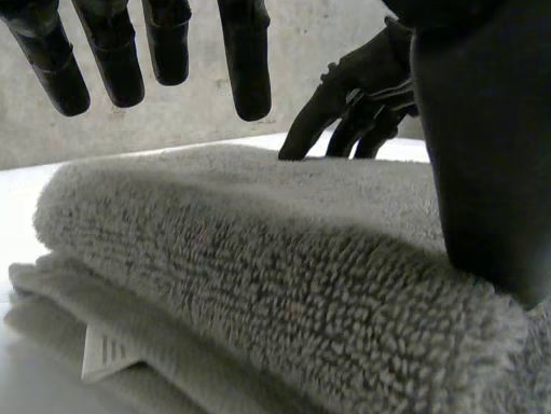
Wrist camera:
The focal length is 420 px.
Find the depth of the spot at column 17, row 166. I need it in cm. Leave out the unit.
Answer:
57.2
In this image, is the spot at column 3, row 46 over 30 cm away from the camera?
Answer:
yep
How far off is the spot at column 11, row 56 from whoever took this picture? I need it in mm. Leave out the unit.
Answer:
543
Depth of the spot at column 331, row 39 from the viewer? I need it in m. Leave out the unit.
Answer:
0.954
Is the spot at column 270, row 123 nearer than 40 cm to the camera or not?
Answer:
nope
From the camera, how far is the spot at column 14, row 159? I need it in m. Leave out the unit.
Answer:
0.567
